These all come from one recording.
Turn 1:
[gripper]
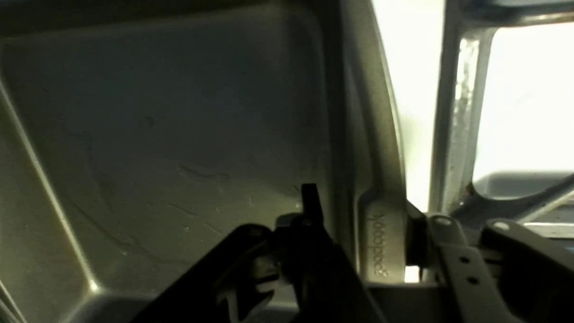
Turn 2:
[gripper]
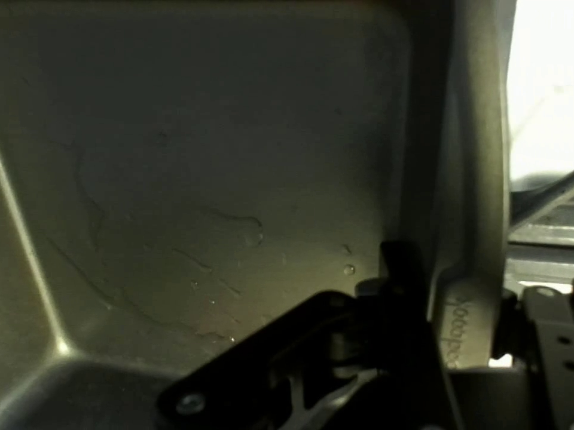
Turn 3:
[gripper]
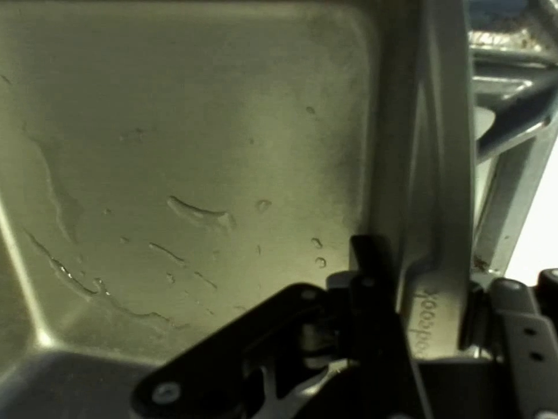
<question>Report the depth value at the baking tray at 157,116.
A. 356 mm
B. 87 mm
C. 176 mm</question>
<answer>C.</answer>
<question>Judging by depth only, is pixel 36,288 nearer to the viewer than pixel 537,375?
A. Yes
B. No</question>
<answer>B.</answer>
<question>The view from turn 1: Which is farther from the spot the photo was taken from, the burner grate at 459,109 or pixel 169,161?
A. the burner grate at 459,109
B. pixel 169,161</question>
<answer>B.</answer>
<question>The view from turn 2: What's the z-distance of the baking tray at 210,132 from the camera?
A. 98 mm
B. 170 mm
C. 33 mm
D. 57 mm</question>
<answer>B.</answer>
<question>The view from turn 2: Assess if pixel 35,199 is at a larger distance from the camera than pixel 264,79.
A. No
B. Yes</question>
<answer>B.</answer>
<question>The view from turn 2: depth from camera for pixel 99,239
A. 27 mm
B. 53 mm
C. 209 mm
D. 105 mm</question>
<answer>C.</answer>
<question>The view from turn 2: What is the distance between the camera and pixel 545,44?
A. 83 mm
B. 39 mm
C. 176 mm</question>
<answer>C.</answer>
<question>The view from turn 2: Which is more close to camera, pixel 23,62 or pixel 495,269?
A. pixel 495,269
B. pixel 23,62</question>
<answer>A.</answer>
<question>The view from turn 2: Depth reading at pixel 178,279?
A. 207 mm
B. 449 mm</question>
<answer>A.</answer>
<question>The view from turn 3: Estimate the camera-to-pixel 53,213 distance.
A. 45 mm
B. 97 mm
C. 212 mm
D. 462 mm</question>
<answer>C.</answer>
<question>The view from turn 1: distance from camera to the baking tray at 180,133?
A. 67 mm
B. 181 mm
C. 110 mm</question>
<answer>B.</answer>
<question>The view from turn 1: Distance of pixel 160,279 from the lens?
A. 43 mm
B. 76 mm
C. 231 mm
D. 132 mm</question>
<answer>C.</answer>
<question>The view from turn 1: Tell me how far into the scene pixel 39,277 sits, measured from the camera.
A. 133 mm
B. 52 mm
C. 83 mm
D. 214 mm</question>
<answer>D.</answer>
